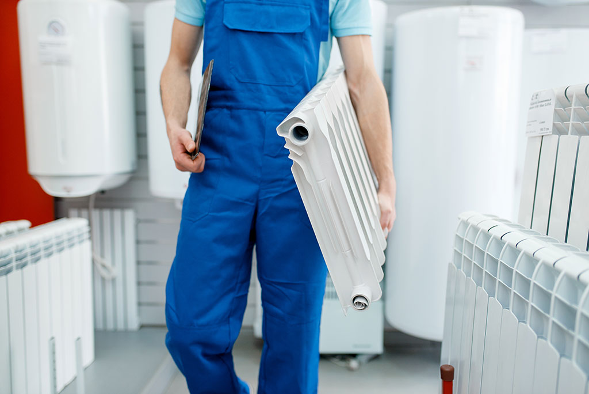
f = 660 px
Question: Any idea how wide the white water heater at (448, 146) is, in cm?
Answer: Approximately 50 centimeters

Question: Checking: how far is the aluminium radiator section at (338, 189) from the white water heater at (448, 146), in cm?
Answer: Approximately 132 centimeters

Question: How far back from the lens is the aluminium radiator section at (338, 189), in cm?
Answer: Approximately 147 centimeters

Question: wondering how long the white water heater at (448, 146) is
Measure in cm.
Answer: Approximately 135 centimeters

